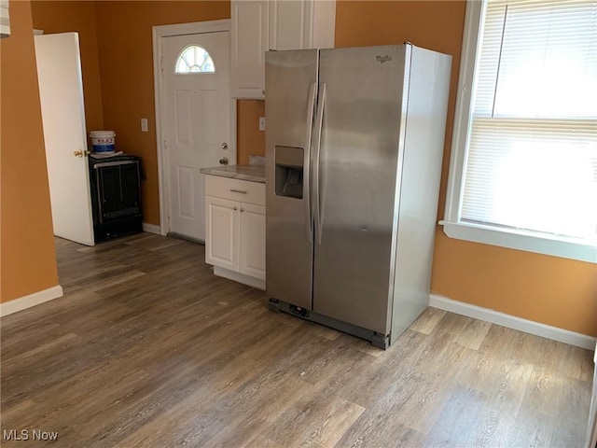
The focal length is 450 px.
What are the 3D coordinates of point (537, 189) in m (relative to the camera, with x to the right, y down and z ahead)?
(1.48, -0.21, 2.77)

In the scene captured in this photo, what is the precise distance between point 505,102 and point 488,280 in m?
1.18

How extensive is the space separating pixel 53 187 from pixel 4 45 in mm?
2040

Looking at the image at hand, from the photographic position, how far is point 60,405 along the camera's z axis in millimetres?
2143

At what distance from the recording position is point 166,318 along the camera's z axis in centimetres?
304

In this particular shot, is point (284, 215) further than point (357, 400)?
Yes

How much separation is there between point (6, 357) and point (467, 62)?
3292 mm

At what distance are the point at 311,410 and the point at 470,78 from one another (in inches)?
87.9

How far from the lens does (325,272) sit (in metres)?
2.84

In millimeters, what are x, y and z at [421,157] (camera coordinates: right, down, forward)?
(747, -406, 2719)

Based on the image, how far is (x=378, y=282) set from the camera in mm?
2648

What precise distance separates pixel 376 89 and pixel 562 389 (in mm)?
1886

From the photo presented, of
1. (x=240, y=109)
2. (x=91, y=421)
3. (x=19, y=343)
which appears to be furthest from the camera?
(x=240, y=109)

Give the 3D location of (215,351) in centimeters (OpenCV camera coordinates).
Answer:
(-50, 76, 265)

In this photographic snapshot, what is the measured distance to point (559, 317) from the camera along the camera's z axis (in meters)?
2.84

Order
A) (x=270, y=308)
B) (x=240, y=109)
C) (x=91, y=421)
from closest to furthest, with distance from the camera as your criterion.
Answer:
(x=91, y=421) → (x=270, y=308) → (x=240, y=109)

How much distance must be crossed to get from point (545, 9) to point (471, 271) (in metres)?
1.67

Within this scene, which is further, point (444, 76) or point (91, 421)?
point (444, 76)

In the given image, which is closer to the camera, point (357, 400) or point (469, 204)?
point (357, 400)

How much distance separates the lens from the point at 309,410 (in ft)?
7.11

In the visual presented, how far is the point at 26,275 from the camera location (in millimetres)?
3150

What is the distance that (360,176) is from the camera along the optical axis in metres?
2.57

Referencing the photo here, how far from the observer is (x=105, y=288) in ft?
11.4
